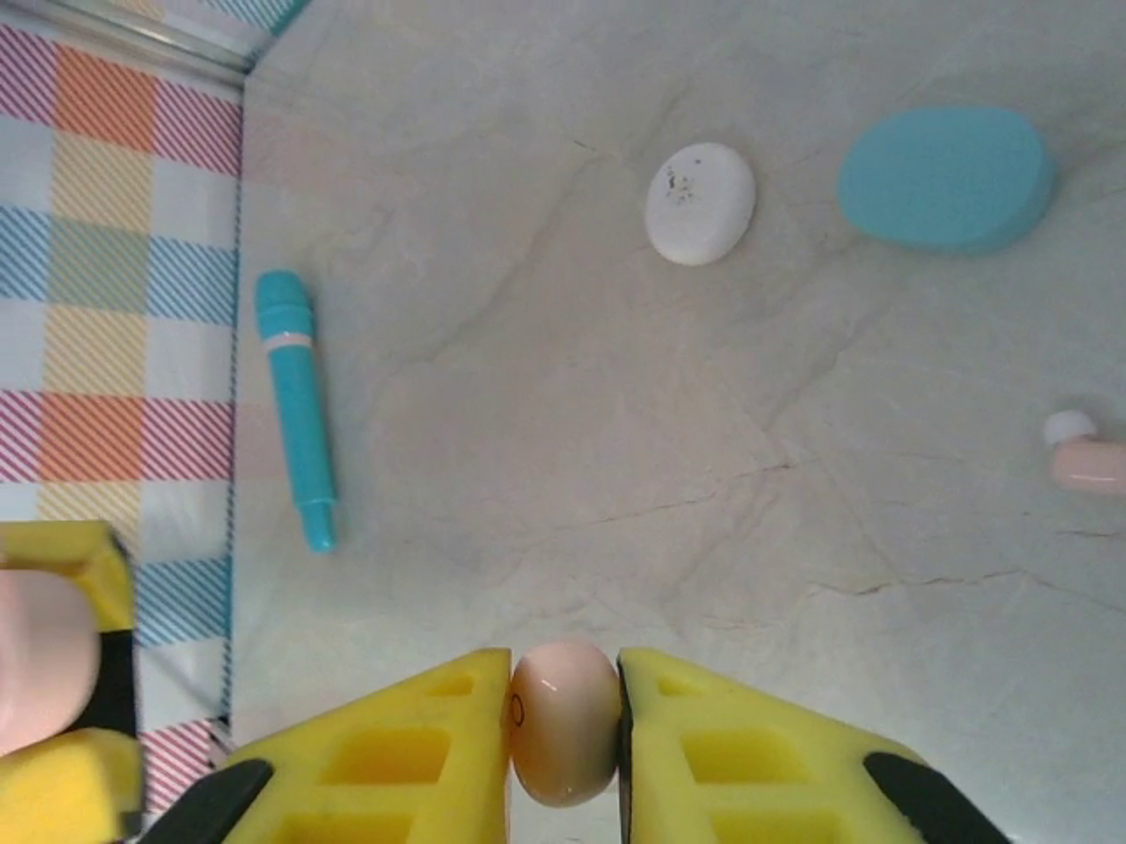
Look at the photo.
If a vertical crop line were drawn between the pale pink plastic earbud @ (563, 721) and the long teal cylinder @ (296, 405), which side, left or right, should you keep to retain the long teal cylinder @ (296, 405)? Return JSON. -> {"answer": "left"}
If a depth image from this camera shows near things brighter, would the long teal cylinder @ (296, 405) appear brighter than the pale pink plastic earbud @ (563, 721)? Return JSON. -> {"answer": "no"}
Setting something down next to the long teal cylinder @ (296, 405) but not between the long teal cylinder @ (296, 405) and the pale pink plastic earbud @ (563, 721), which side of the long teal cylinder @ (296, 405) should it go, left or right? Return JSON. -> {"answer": "left"}
